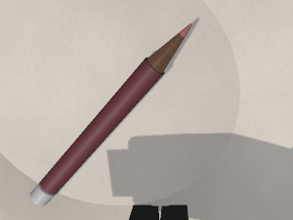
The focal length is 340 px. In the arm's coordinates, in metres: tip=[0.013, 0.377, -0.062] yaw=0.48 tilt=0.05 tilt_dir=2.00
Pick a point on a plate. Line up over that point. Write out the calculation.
Plate: at (191, 140)
Going straight down, the gripper lands at: (165, 175)
Error right in the picture ≈ 0.009 m
Error up in the picture ≈ 0.016 m
Picture right, in the arm's axes = (cos(yaw), sin(yaw)) = (cos(0.48), sin(0.48)) = (0.887, 0.462)
Picture up, in the arm's axes = (-sin(yaw), cos(yaw)) = (-0.462, 0.887)
Move = error right × picture right + error up × picture up = 0.009 × (0.887, 0.462) + 0.016 × (-0.462, 0.887) = (0.001, 0.018) m
New position = tip + move = (0.013, 0.377) + (0.001, 0.018) = (0.014, 0.395) m
Distance to move = √(0.001² + 0.018²) = 0.018 m
Lined up already (within 0.02 m)? 0.018 < 0.02, so yes
